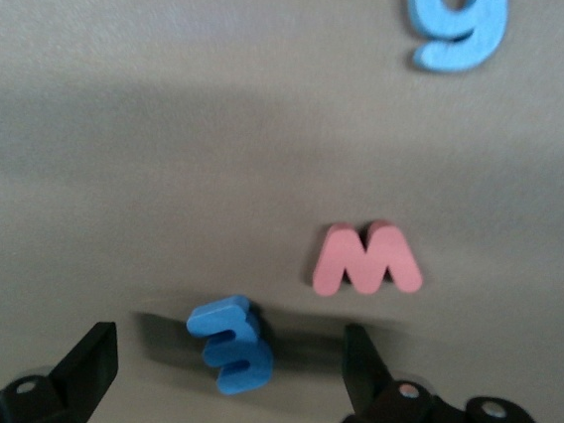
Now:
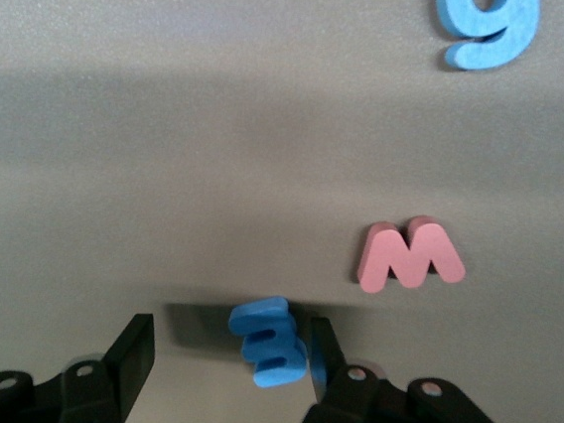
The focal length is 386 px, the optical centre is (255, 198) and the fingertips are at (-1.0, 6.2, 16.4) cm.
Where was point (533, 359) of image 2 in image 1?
[490, 384]
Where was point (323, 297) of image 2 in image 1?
[278, 298]
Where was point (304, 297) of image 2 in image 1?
[261, 297]
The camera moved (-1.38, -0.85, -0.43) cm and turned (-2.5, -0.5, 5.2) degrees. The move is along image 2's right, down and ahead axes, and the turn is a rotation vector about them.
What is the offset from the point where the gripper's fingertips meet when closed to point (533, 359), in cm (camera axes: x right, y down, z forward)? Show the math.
Same point in image 1: (490, 384)
Lens distortion: small
Without the rotation = (490, 384) rotated by (2.5, 0.5, -5.2) degrees = (505, 343)
Shift in x = 505 - 533 = -28 px
Pixels from centre = 505 - 255 = 250 px
Depth = (focal length * move right - pixels from centre * move ahead) / shift = (386 * (-1.38) - 250 * (-0.43)) / (-28) = (-532.68 - (-107.5)) / (-28) = -425.18 / (-28) = 15.2 cm
Right of the camera ≈ 11.1 cm
Down from the camera ≈ 6.4 cm
From the fingertips = (right, down, depth) - fingertips = (11.1, 6.4, 15.2) - (-1.0, 6.2, 16.4) = (12.1, 0.2, -1.2) cm
Is that point where the fingertips would close? no
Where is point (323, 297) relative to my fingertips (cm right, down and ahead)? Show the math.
Same point in image 1: (278, 298)
Lens distortion: small
Without the rotation = (278, 298) rotated by (2.5, 0.5, -5.2) degrees = (289, 278)
Shift in x = 289 - 323 = -34 px
Pixels from centre = 289 - 255 = 34 px
Depth = (focal length * move right - pixels from centre * move ahead) / shift = (386 * (-1.38) - 34 * (-0.43)) / (-34) = (-532.68 - (-14.62)) / (-34) = -518.06 / (-34) = 15.2 cm
Right of the camera = (x - centre x) * depth / focal length = (323 - 255) * 15.2 / 386 = 2.7 cm
Down from the camera = (y - centre y) * depth / focal length = (297 - 198) * 15.2 / 386 = 3.9 cm
From the fingertips = (right, down, depth) - fingertips = (2.7, 3.9, 15.2) - (-1.0, 6.2, 16.4) = (3.7, -2.3, -1.2) cm
Is that point where the fingertips would close? no
